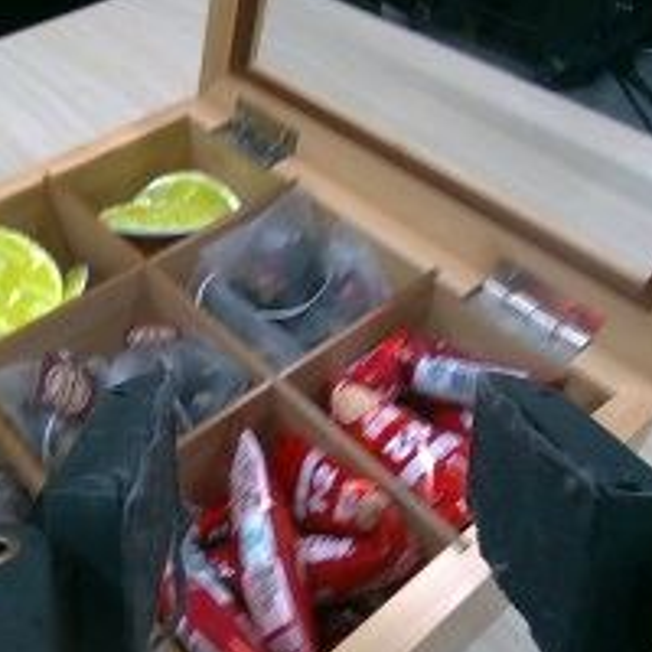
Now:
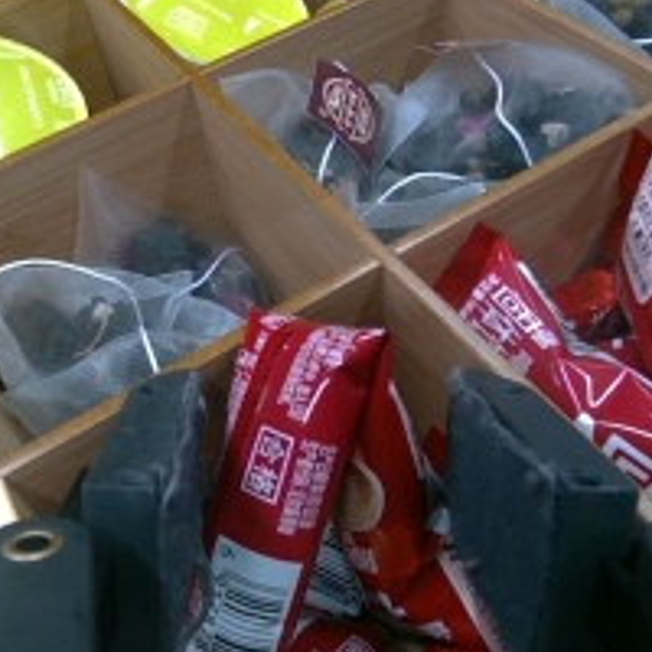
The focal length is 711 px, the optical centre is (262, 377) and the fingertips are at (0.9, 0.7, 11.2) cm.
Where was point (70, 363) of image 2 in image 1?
out of view
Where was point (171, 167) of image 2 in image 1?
out of view
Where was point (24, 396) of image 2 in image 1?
out of view
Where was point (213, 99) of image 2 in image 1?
out of view
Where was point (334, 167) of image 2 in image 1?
[55, 434]
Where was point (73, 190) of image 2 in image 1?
out of view
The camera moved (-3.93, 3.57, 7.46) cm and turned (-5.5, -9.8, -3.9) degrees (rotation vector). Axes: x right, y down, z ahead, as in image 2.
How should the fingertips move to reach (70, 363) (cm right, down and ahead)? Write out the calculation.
Same point in image 1: out of view, so can't triangulate
Depth by eye ≈ 13.7 cm
Right of the camera = (x - centre x) · depth / focal length = (70 - 262) · 13.7 / 711 = -3.7 cm
Down from the camera = (y - centre y) · depth / focal length = (363 - 377) · 13.7 / 711 = -0.3 cm
From the fingertips = (right, down, depth) - fingertips = (-3.7, -0.3, 13.7) - (0.9, 0.7, 11.2) = (-4.6, -1.0, 2.5) cm
Between the fingers? no
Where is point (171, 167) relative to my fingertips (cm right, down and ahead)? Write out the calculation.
Same point in image 1: out of view, so can't triangulate
Depth by eye ≈ 16.1 cm
Right of the camera = (x - centre x) · depth / focal length = (171 - 262) · 16.1 / 711 = -2.1 cm
Down from the camera = (y - centre y) · depth / focal length = (167 - 377) · 16.1 / 711 = -4.8 cm
From the fingertips = (right, down, depth) - fingertips = (-2.1, -4.8, 16.1) - (0.9, 0.7, 11.2) = (-3.0, -5.5, 4.9) cm
Between the fingers? no
